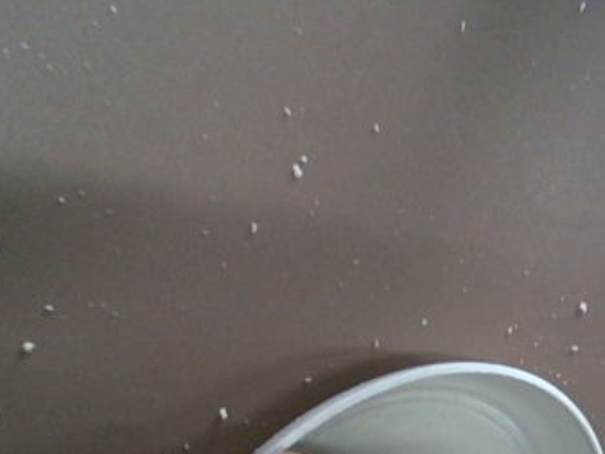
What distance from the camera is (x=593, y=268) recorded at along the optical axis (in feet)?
0.905

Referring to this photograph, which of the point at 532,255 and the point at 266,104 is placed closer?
the point at 266,104

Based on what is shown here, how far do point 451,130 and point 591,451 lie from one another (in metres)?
0.137

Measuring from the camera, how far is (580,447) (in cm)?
25.5

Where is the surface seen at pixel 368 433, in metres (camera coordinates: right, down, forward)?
(0.022, 0.069, 0.227)

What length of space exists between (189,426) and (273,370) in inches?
1.20

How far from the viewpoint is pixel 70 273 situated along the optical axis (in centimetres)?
18.7

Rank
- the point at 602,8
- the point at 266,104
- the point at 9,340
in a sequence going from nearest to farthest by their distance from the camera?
the point at 9,340 → the point at 266,104 → the point at 602,8

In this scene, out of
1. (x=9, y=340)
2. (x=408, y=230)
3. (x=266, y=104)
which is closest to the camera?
(x=9, y=340)

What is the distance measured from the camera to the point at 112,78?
18.6cm

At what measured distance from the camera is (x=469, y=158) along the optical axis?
240 millimetres

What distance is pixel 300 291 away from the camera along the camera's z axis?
218 millimetres

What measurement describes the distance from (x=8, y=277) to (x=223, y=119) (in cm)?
6.9

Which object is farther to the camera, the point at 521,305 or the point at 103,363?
the point at 521,305

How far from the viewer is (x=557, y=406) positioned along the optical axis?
242 mm

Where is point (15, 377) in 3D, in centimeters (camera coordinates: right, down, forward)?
(-7.4, 3.9, 18.4)

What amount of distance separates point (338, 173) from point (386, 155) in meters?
0.018

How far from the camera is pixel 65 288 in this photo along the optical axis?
0.187m

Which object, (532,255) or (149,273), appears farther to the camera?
(532,255)

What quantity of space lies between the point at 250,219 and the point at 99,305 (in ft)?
0.158

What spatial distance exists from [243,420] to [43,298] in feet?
0.228

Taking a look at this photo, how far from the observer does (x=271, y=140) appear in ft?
0.679

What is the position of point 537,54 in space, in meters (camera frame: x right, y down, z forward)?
(0.083, -0.061, 0.247)
